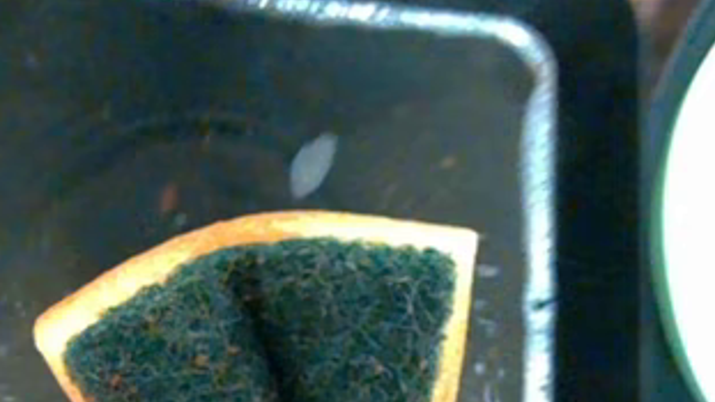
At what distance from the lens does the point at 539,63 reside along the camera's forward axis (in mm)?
235

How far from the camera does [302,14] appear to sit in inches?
8.73

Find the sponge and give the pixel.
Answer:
(265, 393)

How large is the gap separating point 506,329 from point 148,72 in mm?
125

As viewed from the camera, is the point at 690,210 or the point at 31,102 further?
the point at 690,210

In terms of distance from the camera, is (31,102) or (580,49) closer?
(31,102)

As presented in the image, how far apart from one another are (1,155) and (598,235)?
16.3 centimetres

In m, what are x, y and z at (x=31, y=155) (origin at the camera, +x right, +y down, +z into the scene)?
(-0.088, -0.012, 0.195)

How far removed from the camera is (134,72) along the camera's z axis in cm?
20.7

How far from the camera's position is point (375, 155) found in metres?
0.219

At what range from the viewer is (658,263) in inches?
8.19

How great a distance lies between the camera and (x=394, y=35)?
22.7cm

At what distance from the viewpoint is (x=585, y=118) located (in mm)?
221

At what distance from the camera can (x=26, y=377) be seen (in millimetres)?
183

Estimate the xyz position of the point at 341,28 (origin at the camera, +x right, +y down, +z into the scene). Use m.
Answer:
(-0.005, -0.050, 0.224)

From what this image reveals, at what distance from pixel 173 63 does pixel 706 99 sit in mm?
159

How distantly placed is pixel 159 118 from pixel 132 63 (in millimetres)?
18
